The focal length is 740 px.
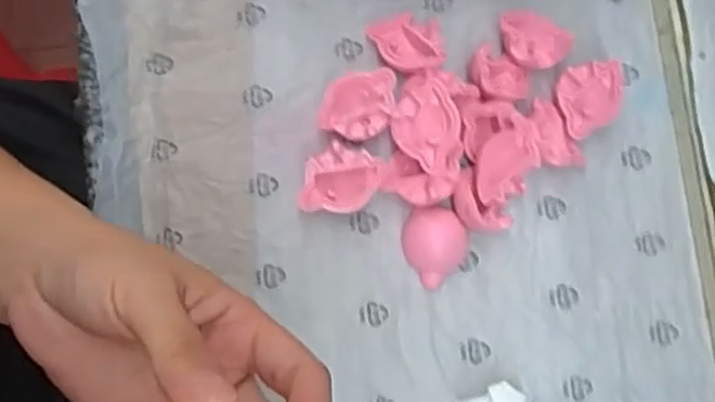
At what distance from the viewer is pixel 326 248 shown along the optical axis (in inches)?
12.21

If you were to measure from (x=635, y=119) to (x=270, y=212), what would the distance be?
169 millimetres

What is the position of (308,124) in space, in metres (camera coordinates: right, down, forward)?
(-0.021, -0.033, 0.314)

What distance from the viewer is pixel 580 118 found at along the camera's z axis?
32.5cm

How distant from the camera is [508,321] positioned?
31.6 cm

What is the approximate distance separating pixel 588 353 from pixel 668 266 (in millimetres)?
53

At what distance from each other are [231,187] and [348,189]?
5.0 cm

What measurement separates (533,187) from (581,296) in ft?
0.166

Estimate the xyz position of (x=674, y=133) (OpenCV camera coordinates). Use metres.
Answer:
(0.142, -0.030, 0.335)

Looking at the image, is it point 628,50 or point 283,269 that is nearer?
point 283,269

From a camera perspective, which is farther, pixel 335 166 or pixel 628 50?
pixel 628 50

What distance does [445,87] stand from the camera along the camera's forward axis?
309mm

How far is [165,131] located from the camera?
31.5 centimetres

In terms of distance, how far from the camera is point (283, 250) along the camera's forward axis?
0.308 m

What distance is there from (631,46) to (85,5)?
0.811 ft

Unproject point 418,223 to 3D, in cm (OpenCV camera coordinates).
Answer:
(2.5, 0.9, 31.2)

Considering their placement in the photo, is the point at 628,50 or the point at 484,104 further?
the point at 628,50

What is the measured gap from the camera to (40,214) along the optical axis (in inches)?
10.54

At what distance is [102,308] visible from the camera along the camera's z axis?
230 mm

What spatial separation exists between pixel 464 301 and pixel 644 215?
91mm

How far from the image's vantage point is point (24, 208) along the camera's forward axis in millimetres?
271
